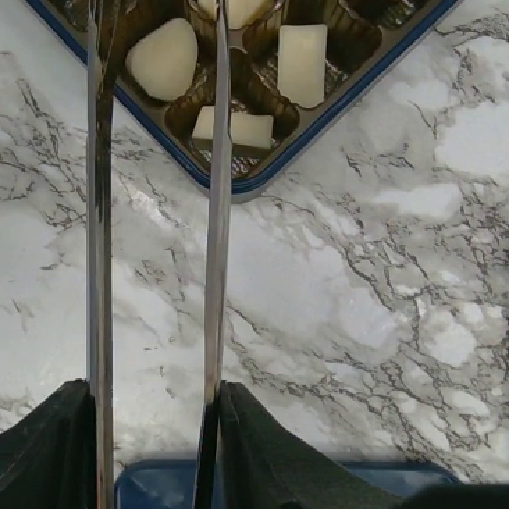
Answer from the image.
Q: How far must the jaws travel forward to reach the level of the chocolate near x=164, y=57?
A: approximately 15.4 centimetres
